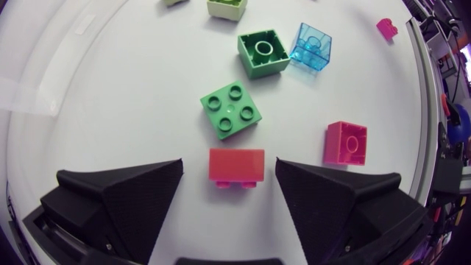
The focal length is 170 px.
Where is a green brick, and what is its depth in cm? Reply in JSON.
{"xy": [231, 110], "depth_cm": 11.0}
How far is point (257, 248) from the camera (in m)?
0.108
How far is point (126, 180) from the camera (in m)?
0.051
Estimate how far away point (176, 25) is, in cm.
14.7
